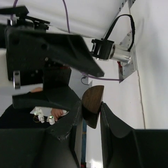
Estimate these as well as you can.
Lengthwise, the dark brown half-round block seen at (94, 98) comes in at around 1.5 inches.
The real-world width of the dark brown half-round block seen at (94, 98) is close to 0.7 inches.
